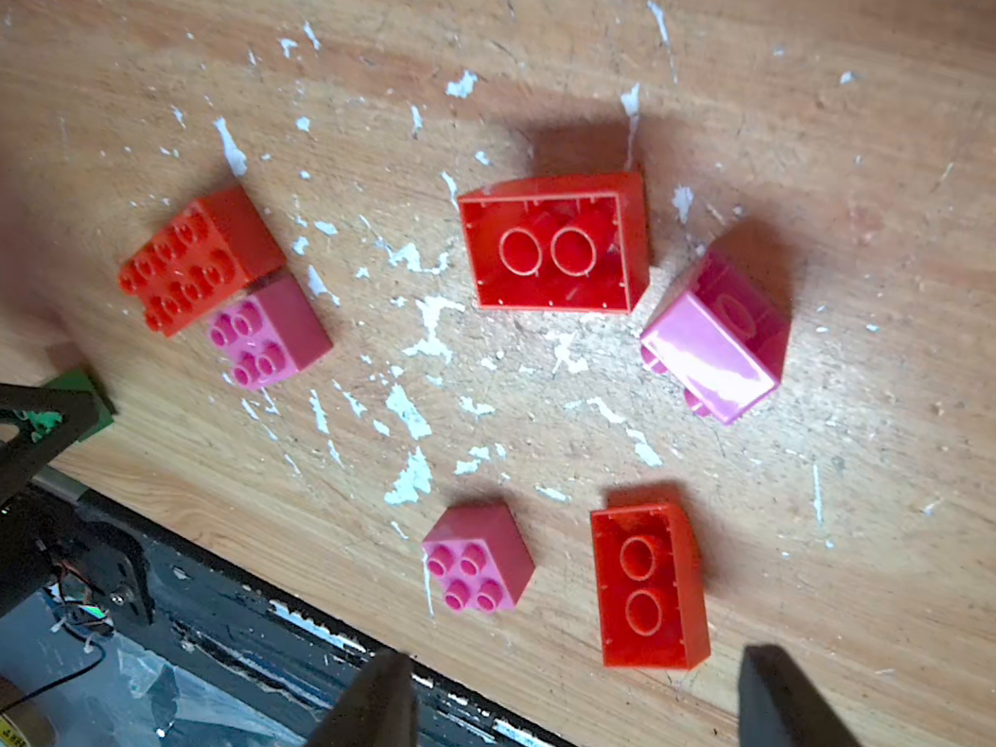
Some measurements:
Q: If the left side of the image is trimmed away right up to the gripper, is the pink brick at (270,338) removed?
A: yes
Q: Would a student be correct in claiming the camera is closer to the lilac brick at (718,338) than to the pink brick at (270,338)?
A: yes
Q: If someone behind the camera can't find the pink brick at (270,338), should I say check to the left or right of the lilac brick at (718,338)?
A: left
